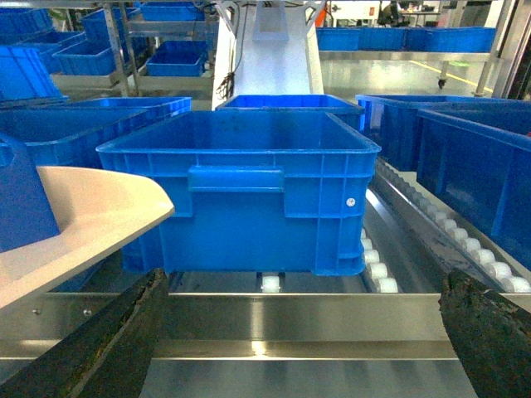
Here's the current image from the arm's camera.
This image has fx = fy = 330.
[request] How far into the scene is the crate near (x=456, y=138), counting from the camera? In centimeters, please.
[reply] 62.0
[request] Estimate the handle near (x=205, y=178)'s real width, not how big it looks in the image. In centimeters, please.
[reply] 2.8
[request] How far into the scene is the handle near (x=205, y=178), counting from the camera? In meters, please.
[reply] 0.360
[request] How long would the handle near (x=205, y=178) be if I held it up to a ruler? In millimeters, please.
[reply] 102
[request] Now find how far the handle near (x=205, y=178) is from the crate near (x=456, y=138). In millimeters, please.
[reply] 502
